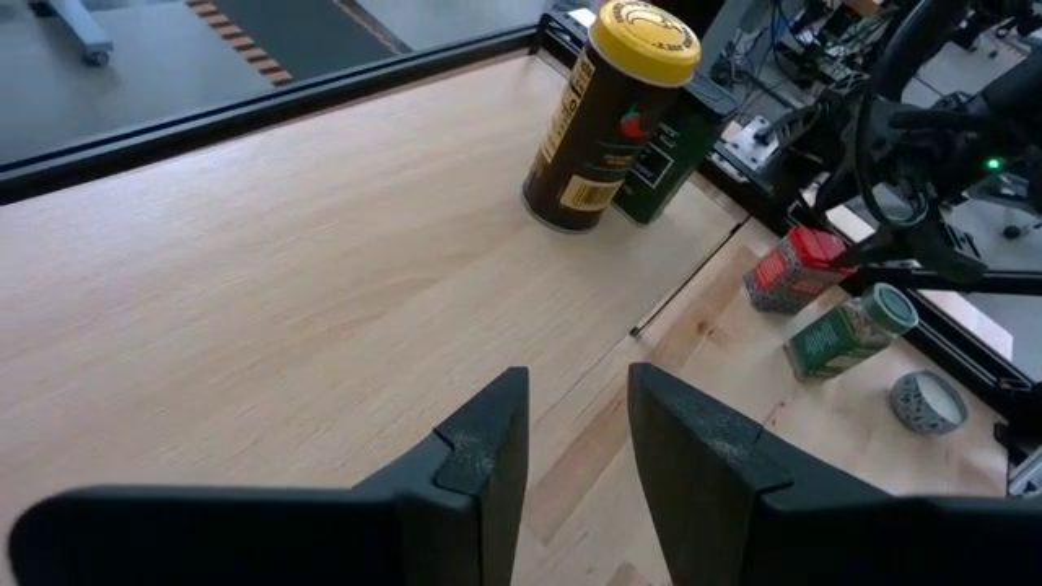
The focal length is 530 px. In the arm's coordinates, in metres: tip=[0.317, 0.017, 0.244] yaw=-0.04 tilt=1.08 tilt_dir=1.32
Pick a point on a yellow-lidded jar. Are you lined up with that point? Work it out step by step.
Yellow-lidded jar: at (642, 54)
Where the gripper would land if lowered vertically: (448, 529)
Error right in the image ≈ 0.039 m
Error up in the image ≈ 0.164 m
Image right, in the arm's axes = (cos(yaw), sin(yaw)) = (cos(-0.04), sin(-0.04)) = (0.999, -0.040)
Image up, in the arm's axes = (-sin(yaw), cos(yaw)) = (0.040, 0.999)
Move = error right · image right + error up · image up = 0.039 · (0.999, -0.040) + 0.164 · (0.040, 0.999) = (0.046, 0.162) m
New position = tip + move = (0.317, 0.017) + (0.046, 0.162) = (0.363, 0.179) m
Length of the move = √(0.046² + 0.162²) = 0.168 m
Lined up (within 0.02 m)? 0.168 ≥ 0.02, so no
